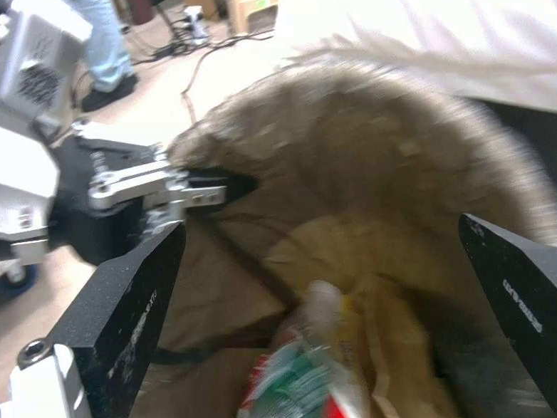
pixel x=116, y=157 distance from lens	0.230 metres
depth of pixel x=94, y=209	0.206 metres
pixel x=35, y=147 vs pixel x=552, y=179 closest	pixel x=35, y=147
